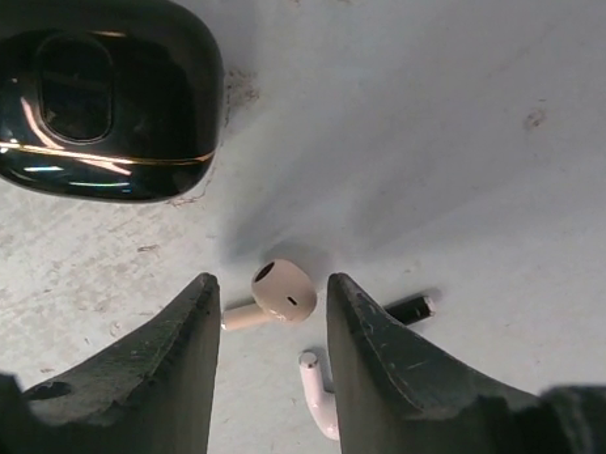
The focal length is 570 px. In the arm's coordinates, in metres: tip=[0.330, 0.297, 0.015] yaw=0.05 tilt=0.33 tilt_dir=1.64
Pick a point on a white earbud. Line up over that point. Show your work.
White earbud: pixel (320, 398)
Spot straight below the gripper: (270, 277)
Gap right in the image ≈ 0.014 m
Gap up in the image ≈ -0.051 m
Image right, in the arm's axes = (cos(yaw), sin(yaw)) = (cos(0.05), sin(0.05)) = (0.999, 0.050)
Image up, in the arm's axes = (-sin(yaw), cos(yaw)) = (-0.050, 0.999)
Move = gap right * image right + gap up * image up = 0.014 * (0.999, 0.050) + (-0.051) * (-0.050, 0.999) = (0.017, -0.050) m
Goal = tip + move = (0.330, 0.297) + (0.017, -0.050) = (0.347, 0.247) m
Length of the move = sqrt(0.017^2 + (-0.050)^2) = 0.053 m
Lined up before the move (within 0.02 m)? 0.053 >= 0.02, so no
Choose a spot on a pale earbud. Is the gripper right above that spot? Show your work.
Pale earbud: pixel (285, 296)
Spot straight below the gripper: (270, 277)
Gap right in the image ≈ 0.004 m
Gap up in the image ≈ -0.005 m
Image right, in the arm's axes = (cos(yaw), sin(yaw)) = (cos(0.05), sin(0.05)) = (0.999, 0.050)
Image up, in the arm's axes = (-sin(yaw), cos(yaw)) = (-0.050, 0.999)
Move = gap right * image right + gap up * image up = 0.004 * (0.999, 0.050) + (-0.005) * (-0.050, 0.999) = (0.004, -0.005) m
Goal = tip + move = (0.330, 0.297) + (0.004, -0.005) = (0.334, 0.292) m
Length of the move = sqrt(0.004^2 + (-0.005)^2) = 0.006 m
Lined up (within 0.02 m)? 0.006 < 0.02, so yes
